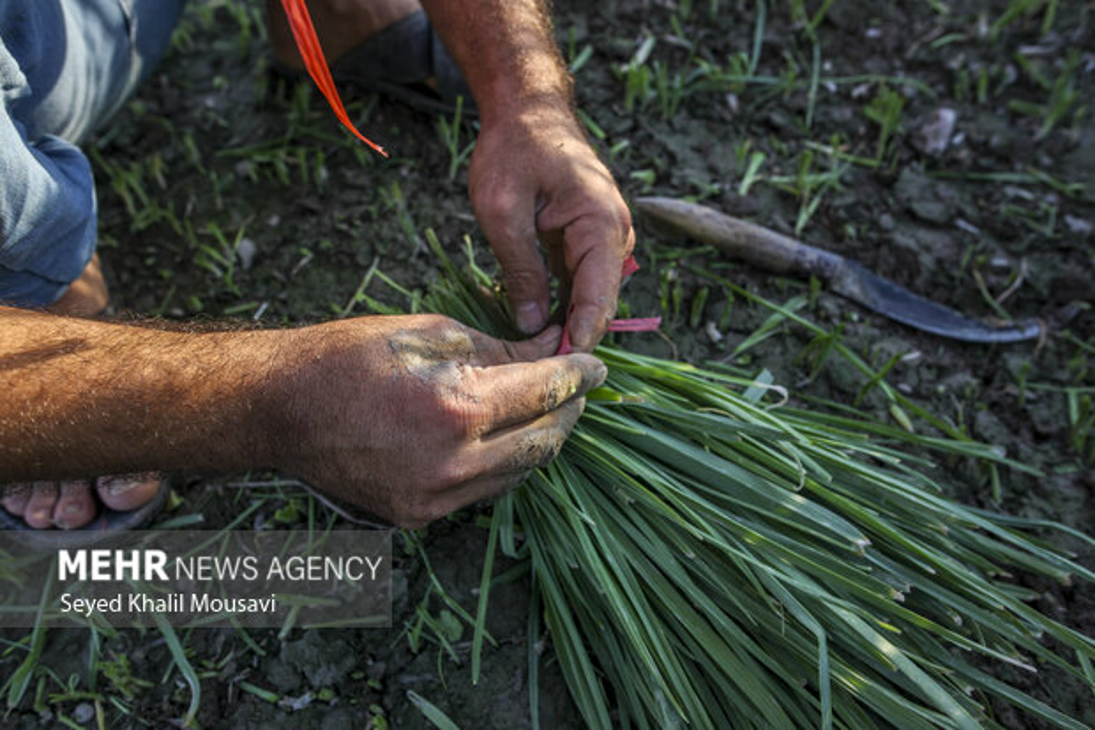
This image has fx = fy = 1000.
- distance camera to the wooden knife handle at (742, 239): 0.588 m.
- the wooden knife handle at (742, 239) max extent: 0.125 m.
